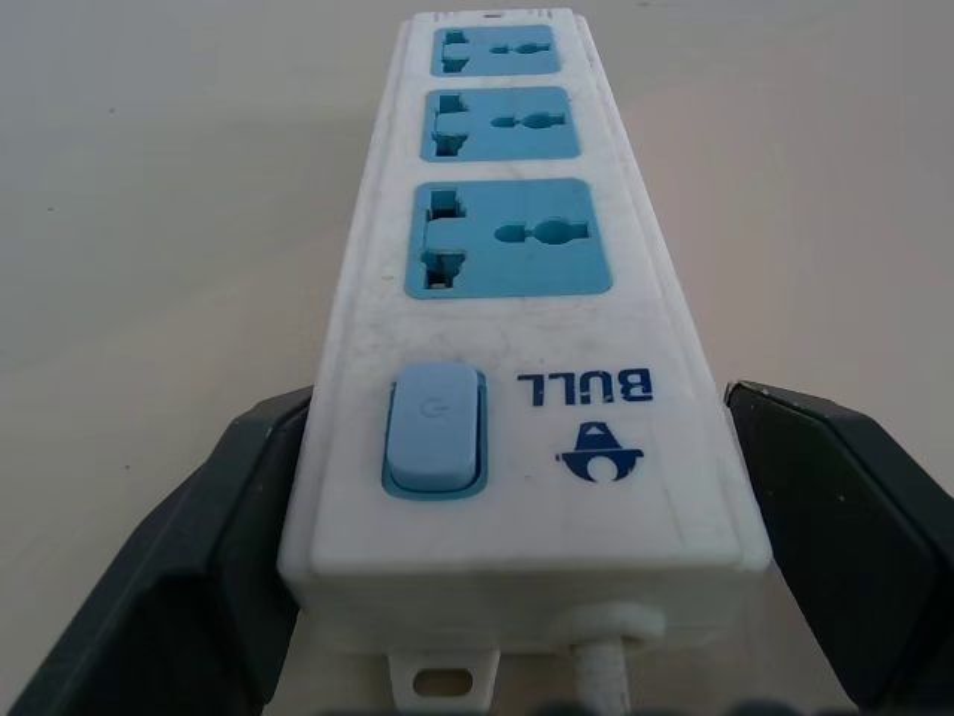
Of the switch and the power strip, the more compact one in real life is the switch.
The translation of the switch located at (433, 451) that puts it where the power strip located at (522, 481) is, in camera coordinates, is 10 mm right, 3 mm down and 0 mm back.
